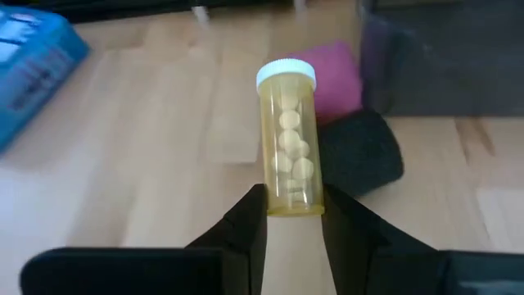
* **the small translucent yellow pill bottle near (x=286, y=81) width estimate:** 2.1 centimeters.
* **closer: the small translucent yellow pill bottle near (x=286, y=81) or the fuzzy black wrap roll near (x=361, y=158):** The small translucent yellow pill bottle.
